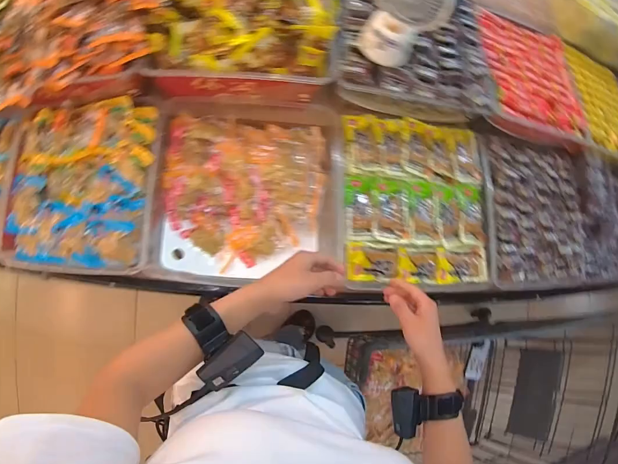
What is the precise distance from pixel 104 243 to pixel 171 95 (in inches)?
10.52

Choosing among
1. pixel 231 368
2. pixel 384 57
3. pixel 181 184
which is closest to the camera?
pixel 231 368

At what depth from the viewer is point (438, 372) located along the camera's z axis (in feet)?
1.350

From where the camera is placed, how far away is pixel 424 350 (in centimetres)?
42.8

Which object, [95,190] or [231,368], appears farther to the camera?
[95,190]

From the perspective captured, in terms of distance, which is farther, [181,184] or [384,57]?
[181,184]

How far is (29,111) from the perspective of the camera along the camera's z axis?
1.581ft

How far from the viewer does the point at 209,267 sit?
0.587 m

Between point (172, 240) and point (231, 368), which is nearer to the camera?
point (231, 368)

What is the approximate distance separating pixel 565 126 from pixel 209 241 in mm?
761

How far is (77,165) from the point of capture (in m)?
0.515

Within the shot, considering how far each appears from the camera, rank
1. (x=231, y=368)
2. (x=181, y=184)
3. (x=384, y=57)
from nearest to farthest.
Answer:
(x=231, y=368), (x=384, y=57), (x=181, y=184)

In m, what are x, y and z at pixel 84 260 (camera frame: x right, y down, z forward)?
(-0.360, 0.051, 0.491)

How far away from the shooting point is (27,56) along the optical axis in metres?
0.400

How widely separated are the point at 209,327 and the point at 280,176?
12.11 inches

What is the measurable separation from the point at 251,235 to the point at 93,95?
0.373m

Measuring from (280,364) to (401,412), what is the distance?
172 mm

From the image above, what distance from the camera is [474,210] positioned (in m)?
0.607

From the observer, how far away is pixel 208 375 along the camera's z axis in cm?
33.5

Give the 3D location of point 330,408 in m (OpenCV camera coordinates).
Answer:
(0.028, 0.202, 0.373)

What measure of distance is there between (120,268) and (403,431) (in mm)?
479

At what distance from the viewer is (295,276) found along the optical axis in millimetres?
404

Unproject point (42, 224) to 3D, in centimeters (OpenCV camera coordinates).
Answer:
(-45.2, -0.6, 48.3)
